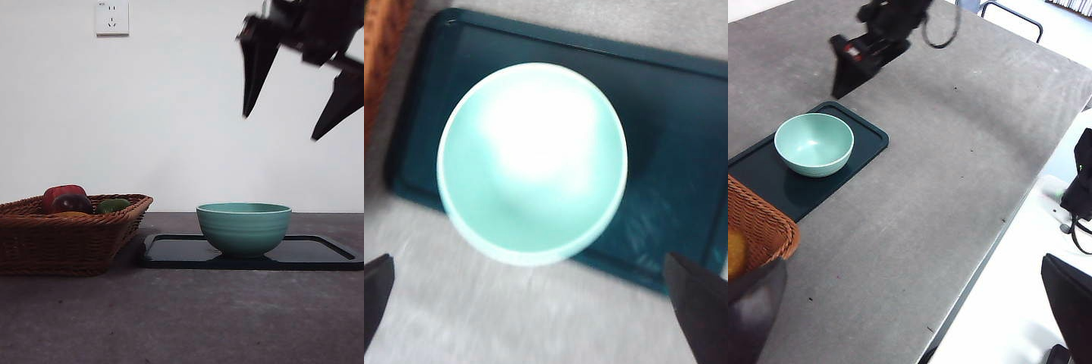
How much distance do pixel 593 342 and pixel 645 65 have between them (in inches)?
8.02

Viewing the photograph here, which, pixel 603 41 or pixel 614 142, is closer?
pixel 614 142

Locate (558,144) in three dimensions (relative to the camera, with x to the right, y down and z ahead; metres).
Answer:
(0.009, -0.027, 0.267)

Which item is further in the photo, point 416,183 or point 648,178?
point 416,183

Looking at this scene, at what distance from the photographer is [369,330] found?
106mm

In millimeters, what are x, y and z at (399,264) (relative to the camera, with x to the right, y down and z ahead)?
(-122, 69, 304)

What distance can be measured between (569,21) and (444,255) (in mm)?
209

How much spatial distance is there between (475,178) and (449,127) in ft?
0.13

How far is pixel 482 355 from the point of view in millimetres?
286

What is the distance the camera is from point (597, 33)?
279 millimetres

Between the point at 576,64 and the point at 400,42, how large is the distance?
0.509 feet

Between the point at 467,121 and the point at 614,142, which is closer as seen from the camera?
the point at 614,142

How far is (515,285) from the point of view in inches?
11.20

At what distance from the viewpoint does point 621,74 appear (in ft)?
0.89

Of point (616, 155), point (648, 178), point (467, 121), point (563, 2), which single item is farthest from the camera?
point (563, 2)

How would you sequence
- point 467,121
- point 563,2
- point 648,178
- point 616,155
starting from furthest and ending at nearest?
point 563,2 > point 648,178 > point 467,121 > point 616,155

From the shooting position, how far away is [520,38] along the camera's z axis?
0.29m

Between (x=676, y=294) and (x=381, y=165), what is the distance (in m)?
0.27

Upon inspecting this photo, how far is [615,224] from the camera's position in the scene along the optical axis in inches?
10.56

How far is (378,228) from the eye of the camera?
31.0cm

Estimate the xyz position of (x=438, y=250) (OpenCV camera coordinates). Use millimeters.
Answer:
(-88, 56, 298)

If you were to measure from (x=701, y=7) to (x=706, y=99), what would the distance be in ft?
0.22

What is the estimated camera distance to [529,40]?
28.7 cm
